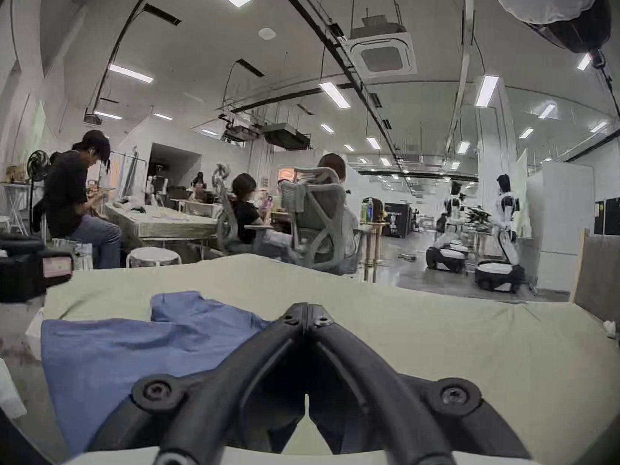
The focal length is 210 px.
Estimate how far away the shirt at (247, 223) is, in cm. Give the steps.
Real span ≈ 36.3 cm
Opposite edges: (244, 201), (251, 242)
Span in pixels = √((251 − 244)² + (242 − 201)²) = 42 px
Distance = focal length × real span ÷ span in pixels = 210 × 36.3 ÷ 42 = 181.5 cm
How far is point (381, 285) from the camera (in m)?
0.97
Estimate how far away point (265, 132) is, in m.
6.86
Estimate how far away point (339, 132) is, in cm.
810.4
